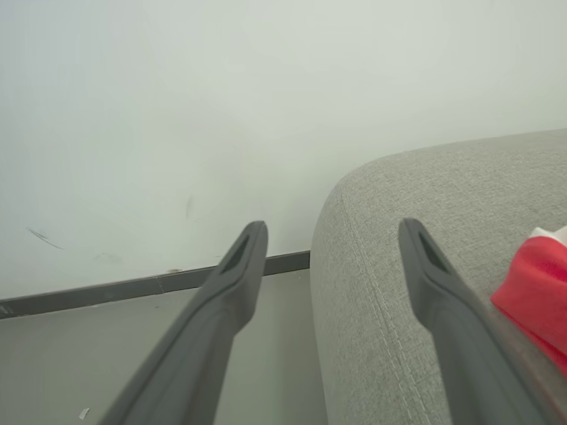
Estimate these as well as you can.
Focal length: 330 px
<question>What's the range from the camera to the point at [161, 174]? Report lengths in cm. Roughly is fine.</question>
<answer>58 centimetres.</answer>
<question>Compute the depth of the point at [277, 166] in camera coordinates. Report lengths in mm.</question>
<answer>619 millimetres.</answer>
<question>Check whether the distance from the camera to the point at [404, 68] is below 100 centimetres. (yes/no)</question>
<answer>Yes.</answer>
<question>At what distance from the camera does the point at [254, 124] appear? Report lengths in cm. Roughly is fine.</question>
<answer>58 centimetres.</answer>
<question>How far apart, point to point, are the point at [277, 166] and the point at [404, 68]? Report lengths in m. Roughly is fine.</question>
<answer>0.28 metres.</answer>
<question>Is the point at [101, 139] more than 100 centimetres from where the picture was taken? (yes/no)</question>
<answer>No.</answer>
